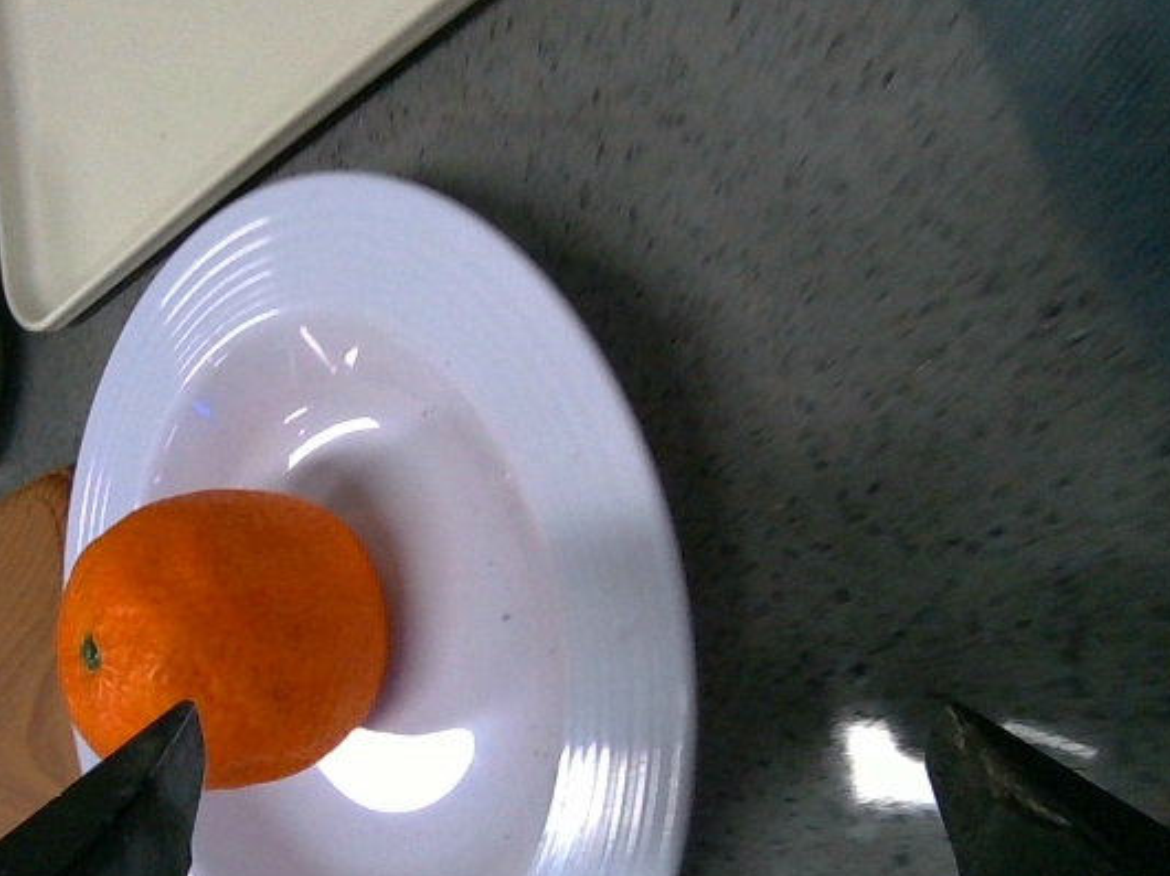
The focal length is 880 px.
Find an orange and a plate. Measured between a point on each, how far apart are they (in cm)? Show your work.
Orange: pixel (221, 638), depth ≈ 17.7 cm
Plate: pixel (619, 515), depth ≈ 15.2 cm
Gap in the image plane ≈ 8.0 cm
Depth gap = 17.7 - 15.2 = 2.5 cm
Total distance = √(gap in the image plane² + depth gap²) = √(8.0² + 2.5²) = 8.4 cm
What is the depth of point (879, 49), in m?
0.146
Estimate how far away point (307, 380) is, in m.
0.225
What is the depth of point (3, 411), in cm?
40.3
